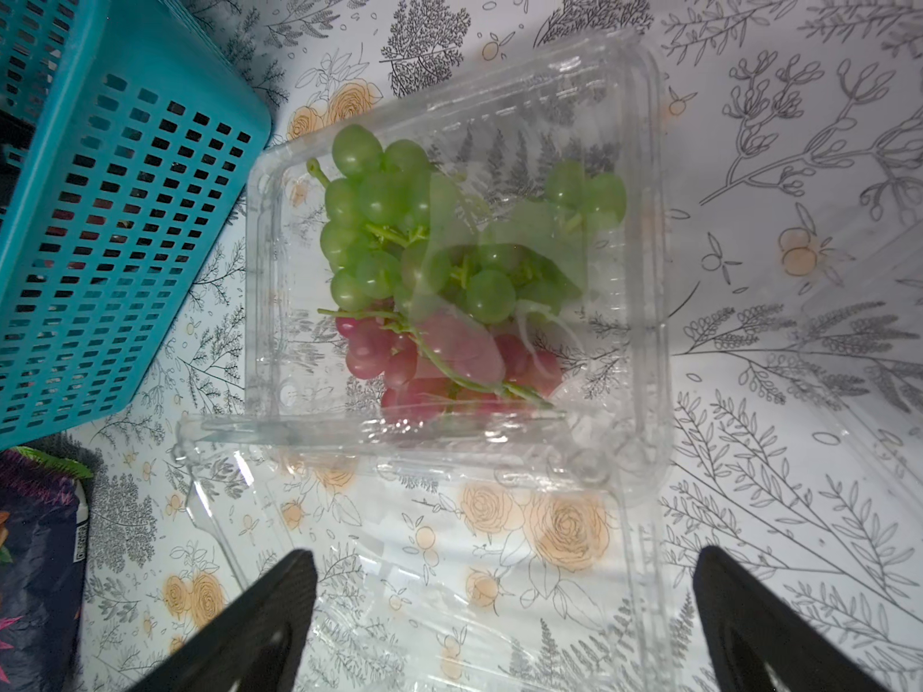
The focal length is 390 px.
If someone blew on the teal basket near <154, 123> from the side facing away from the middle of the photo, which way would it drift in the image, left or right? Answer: right
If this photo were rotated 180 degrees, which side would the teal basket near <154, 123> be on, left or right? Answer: right
